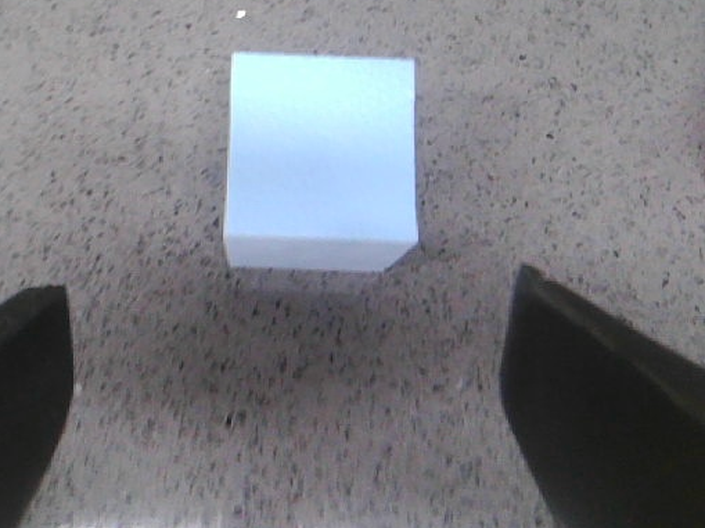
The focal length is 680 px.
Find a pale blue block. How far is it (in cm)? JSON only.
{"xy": [322, 160], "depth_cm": 21.1}
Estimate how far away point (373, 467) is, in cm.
24.0
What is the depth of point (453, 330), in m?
0.256
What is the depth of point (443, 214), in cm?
27.0
